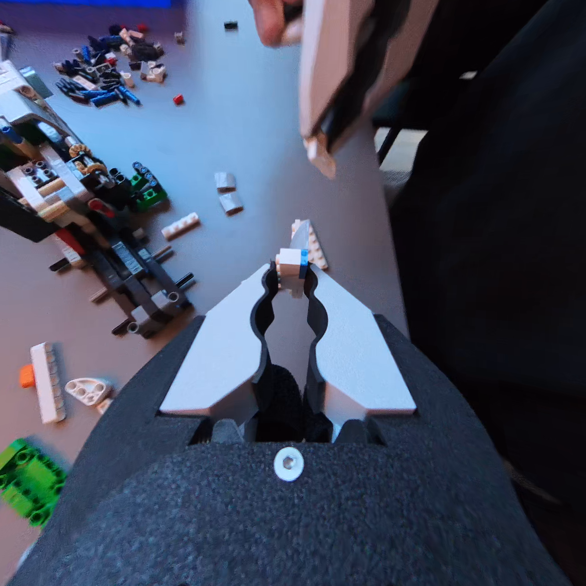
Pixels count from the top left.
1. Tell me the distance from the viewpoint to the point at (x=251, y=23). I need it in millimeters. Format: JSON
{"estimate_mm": 296}
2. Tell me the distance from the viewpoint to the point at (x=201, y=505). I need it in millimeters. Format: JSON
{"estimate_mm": 44}
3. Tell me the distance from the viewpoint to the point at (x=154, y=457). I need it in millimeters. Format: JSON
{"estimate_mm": 54}
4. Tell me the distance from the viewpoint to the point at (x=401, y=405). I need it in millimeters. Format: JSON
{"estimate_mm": 65}
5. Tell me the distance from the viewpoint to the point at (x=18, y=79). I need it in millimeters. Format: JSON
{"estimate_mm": 163}
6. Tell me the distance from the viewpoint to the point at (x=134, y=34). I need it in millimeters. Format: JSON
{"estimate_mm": 271}
